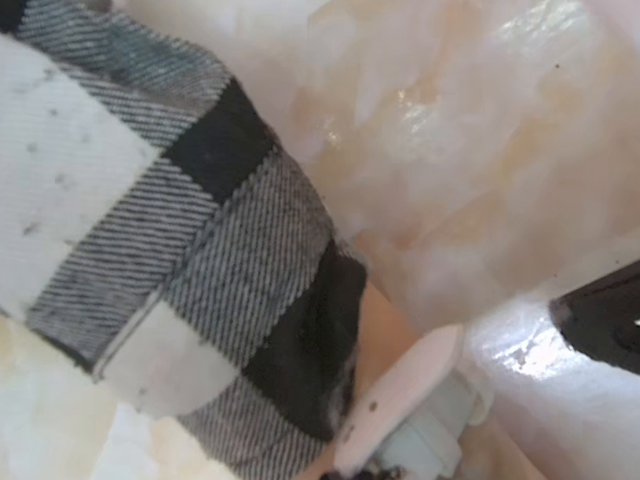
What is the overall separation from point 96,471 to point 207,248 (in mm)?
112

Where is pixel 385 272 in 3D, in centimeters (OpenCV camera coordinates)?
(1.8, 0.8, 14.3)

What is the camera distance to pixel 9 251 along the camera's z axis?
8.9 centimetres

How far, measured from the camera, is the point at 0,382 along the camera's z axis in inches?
6.41

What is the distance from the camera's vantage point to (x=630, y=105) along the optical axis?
0.127 m

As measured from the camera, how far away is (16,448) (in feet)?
0.548

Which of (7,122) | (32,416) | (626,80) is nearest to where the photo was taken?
(7,122)

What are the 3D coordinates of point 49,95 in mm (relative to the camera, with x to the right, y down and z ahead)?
(-41, -21, 81)

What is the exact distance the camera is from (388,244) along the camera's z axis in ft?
0.463

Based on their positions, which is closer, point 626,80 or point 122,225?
point 122,225

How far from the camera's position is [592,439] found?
147mm

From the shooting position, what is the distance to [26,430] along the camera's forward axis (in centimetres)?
16.5

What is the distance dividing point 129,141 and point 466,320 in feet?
0.325

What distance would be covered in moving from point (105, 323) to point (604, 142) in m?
0.121

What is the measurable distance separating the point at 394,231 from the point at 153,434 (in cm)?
9.0

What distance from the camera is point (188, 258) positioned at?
0.283 feet

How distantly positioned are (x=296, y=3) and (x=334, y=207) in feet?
0.164

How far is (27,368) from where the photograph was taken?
6.34 inches

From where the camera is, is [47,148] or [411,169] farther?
[411,169]

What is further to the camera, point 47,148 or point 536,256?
point 536,256

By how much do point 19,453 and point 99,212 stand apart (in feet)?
0.385

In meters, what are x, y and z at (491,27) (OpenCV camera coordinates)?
(0.043, -0.050, 0.127)

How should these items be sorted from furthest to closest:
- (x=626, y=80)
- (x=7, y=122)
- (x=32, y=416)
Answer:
(x=32, y=416) → (x=626, y=80) → (x=7, y=122)
